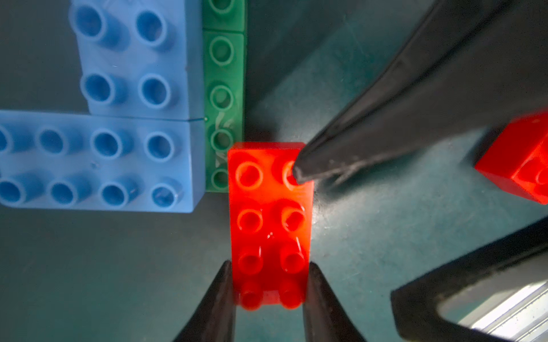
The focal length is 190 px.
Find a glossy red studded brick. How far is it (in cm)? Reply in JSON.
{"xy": [271, 203], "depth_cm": 7.9}
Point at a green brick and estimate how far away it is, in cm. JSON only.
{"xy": [223, 45], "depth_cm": 7.8}
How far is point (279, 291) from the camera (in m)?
0.074
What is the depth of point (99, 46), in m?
0.062
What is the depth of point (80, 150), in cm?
6.9
